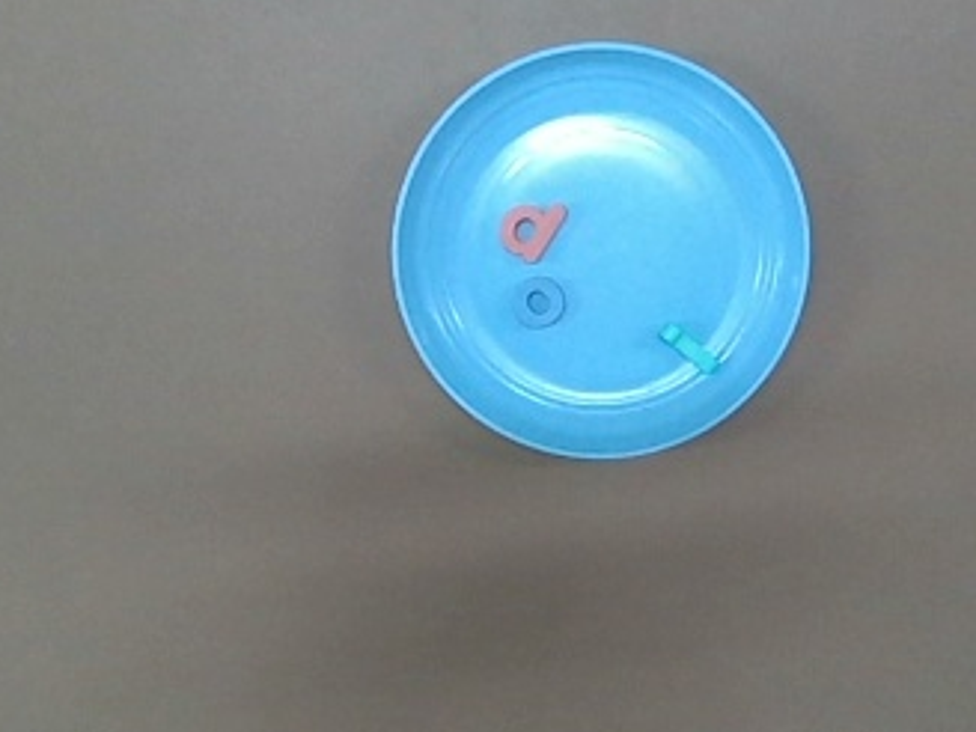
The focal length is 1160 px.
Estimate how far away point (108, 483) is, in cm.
58.7
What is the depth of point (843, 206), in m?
0.567
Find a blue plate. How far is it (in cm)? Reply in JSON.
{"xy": [599, 227], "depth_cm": 56.2}
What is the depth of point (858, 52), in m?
0.556
